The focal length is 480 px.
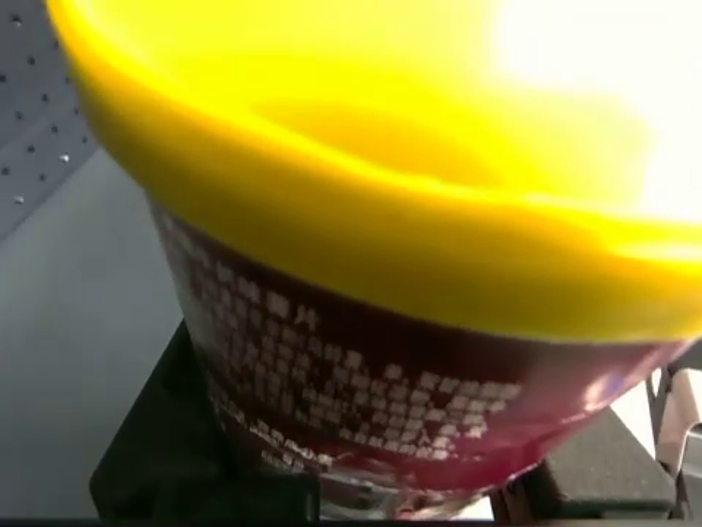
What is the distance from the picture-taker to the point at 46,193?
0.330 m

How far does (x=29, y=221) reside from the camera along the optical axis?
0.314 meters

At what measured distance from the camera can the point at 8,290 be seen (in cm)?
27.4

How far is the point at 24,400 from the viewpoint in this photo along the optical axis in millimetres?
231

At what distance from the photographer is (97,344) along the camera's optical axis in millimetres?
258

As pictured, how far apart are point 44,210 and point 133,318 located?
12.4cm

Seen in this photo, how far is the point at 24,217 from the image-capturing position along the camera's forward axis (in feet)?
1.031

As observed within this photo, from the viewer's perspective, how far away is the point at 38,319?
26.3 cm

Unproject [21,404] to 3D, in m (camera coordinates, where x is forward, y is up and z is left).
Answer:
(0.230, -0.072, 0.168)

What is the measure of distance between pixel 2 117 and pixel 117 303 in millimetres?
139

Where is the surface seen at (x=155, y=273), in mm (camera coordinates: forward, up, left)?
(297, -6, 125)

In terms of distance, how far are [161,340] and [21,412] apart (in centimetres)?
7.6

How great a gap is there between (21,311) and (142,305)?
0.069 meters

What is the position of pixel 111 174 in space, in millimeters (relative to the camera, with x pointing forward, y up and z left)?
(357, 68, 185)

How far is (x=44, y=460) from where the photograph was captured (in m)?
0.215

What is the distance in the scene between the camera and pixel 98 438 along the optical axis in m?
0.225

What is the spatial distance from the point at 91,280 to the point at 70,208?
7.4 cm

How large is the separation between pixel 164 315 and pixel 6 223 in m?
0.133
